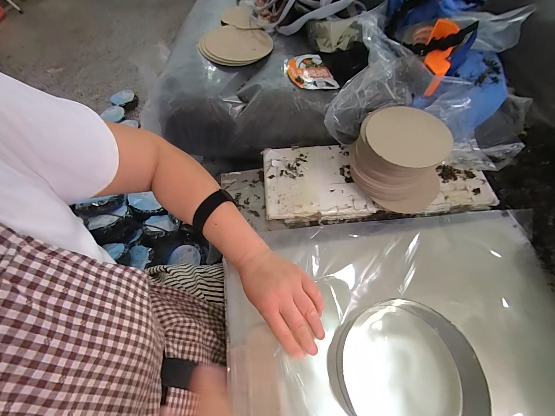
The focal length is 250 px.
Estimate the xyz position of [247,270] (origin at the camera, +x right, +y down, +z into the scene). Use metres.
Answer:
(-0.043, 0.088, 0.350)

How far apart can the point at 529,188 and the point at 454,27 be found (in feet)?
1.179

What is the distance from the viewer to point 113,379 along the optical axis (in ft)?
0.635

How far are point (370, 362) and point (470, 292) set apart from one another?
250 millimetres

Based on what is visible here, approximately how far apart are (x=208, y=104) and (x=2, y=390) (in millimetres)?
496

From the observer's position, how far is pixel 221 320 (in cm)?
44.5

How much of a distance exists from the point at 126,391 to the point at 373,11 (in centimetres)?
69.2

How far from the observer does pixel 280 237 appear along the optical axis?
1.579ft

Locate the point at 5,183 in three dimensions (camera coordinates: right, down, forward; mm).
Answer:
(-193, -17, 177)

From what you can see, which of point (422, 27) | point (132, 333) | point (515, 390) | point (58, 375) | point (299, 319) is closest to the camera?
point (58, 375)

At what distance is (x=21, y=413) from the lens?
5.83 inches

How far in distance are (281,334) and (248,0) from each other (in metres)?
0.848

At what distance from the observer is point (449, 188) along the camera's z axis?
507 mm

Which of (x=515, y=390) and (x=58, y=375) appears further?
(x=515, y=390)

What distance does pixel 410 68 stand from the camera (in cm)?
48.9

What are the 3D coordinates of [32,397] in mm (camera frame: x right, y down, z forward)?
(-149, 116, 152)

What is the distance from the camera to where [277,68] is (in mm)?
546

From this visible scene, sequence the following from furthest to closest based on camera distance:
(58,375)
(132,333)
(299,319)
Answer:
(299,319) > (132,333) > (58,375)

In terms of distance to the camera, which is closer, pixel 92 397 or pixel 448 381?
pixel 92 397

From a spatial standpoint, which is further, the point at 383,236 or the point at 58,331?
the point at 383,236

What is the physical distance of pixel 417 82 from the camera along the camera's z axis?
48.5 cm

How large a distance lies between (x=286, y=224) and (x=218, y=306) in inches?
7.83

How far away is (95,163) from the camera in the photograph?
249mm
